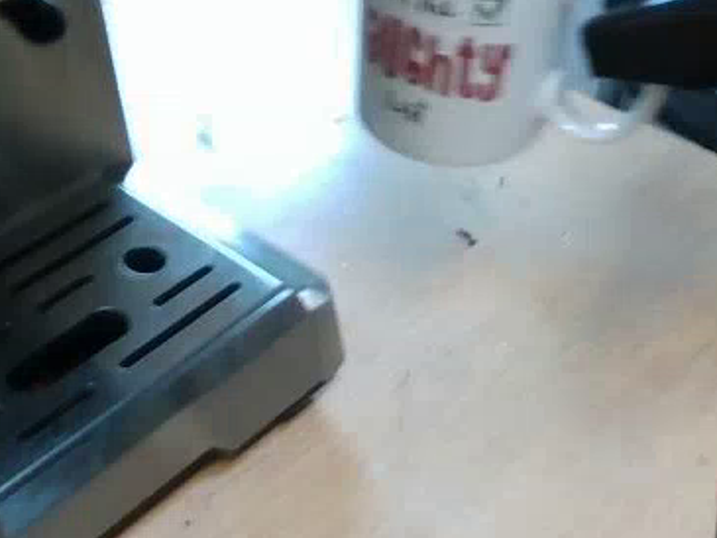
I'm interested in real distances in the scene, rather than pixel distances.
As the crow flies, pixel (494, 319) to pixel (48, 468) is 23.9 cm.
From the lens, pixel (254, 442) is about 49.6 cm away.
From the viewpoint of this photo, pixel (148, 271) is 50.4 cm away.
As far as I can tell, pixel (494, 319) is 56.7 cm from the camera.
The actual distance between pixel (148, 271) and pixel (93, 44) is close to 9.7 cm.
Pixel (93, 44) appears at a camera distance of 49.4 cm.
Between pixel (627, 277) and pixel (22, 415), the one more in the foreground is pixel (22, 415).
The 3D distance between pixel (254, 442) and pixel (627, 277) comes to 21.6 cm.
